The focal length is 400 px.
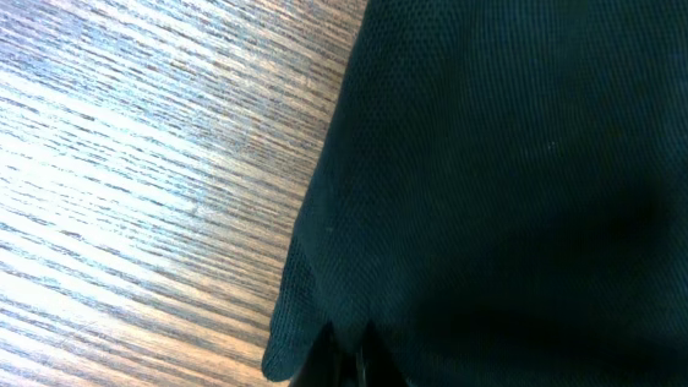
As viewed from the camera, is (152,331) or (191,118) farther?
(152,331)

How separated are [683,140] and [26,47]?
12.9 centimetres

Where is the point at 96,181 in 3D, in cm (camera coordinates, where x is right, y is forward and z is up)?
(-5.3, 8.6, 0.2)

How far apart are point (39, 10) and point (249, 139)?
1.68 inches

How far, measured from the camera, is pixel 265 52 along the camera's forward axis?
7.6cm

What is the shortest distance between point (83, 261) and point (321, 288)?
0.187ft

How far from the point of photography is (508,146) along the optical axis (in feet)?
0.262

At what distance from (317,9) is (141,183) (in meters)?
0.051

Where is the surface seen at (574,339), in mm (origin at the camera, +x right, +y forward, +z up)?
(58, 97, -37)

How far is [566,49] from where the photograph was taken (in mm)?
73

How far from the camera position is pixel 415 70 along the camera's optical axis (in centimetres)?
7.1

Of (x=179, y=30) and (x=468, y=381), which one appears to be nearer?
(x=179, y=30)

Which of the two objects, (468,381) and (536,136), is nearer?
(536,136)

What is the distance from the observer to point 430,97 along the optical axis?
0.074 meters

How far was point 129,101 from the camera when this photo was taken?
3.12 inches

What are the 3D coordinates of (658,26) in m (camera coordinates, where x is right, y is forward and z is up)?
(0.058, 0.072, 0.031)

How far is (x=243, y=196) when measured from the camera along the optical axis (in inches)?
3.45

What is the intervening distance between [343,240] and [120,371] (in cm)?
7.7

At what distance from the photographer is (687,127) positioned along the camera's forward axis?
7.8cm

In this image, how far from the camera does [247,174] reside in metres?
0.086
